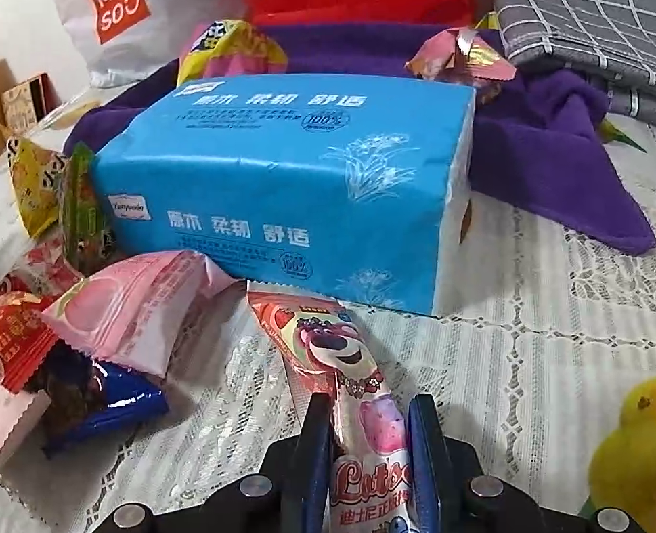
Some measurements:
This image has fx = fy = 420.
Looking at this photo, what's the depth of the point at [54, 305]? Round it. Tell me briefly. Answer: From the viewpoint of this photo, the point at [54, 305] is 13 cm away.
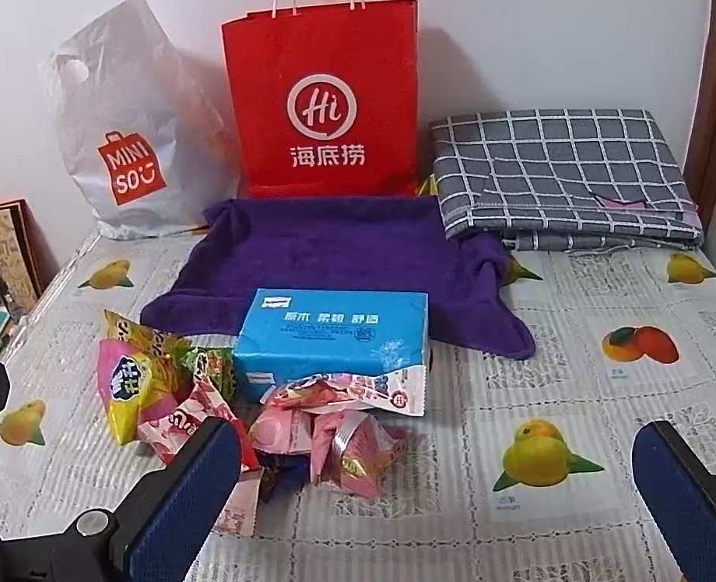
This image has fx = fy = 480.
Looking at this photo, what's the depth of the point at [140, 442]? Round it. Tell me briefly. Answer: From the viewpoint of this photo, the point at [140, 442] is 38 cm away.
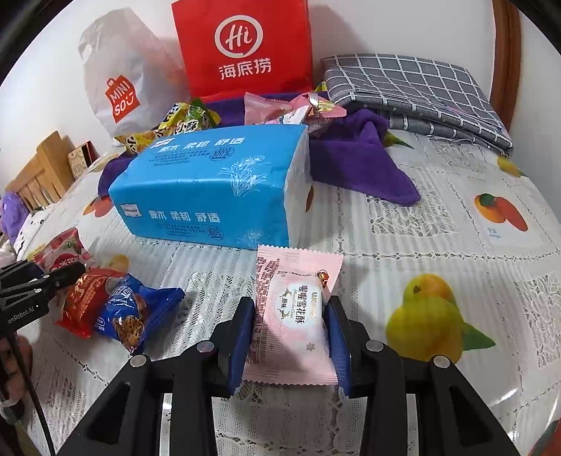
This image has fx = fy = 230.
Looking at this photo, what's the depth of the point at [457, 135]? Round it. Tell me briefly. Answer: From the viewpoint of this photo, the point at [457, 135] is 25 cm away.
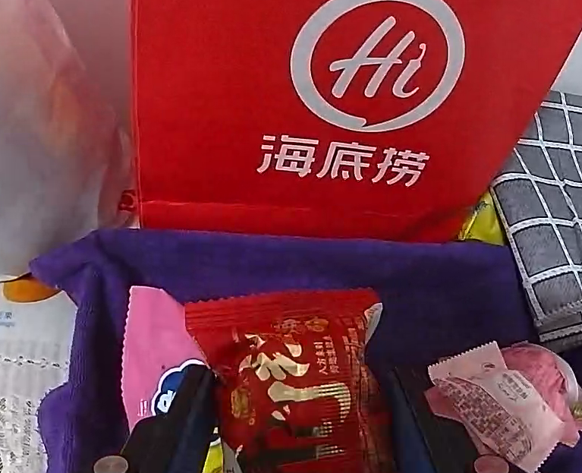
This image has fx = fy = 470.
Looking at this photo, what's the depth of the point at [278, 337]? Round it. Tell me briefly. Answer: From the viewpoint of this photo, the point at [278, 337] is 12 cm away.
